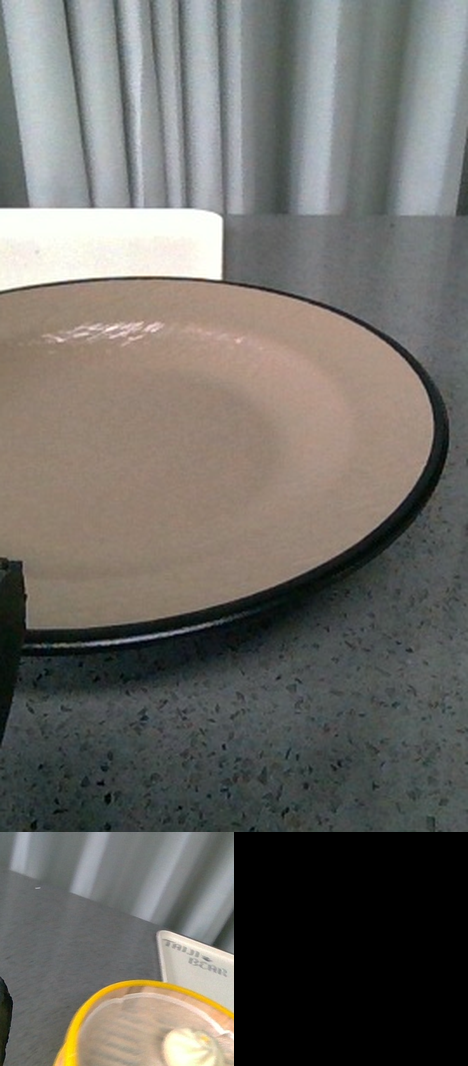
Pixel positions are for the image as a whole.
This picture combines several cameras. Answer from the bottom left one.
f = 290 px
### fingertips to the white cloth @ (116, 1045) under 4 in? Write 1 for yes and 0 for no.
0

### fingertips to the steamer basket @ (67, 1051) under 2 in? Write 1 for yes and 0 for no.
0

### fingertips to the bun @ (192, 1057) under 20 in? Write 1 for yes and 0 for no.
1

